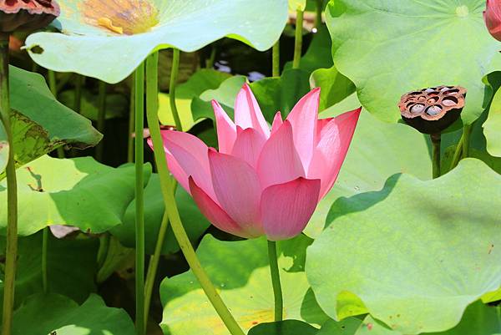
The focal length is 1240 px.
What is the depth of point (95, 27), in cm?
145.7
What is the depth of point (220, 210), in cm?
137.8
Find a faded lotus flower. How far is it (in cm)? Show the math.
Pixel: (261, 166)
Endpoints: (181, 185), (348, 144)
Apparent span = √((348 − 181)² + (185 − 144)²) = 172 px
True span ≈ 19.1 cm
Depth = focal length × true span ÷ apparent span = 1240 × 19.1 ÷ 172 = 137.7 cm
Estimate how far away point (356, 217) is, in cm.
138.9
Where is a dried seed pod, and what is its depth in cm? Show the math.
Pixel: (432, 108)
Endpoints: (402, 115), (464, 98)
Apparent span = √((464 − 402)² + (115 − 98)²) = 64 px
True span ≈ 7.6 cm
Depth = focal length × true span ÷ apparent span = 1240 × 7.6 ÷ 64 = 147.2 cm
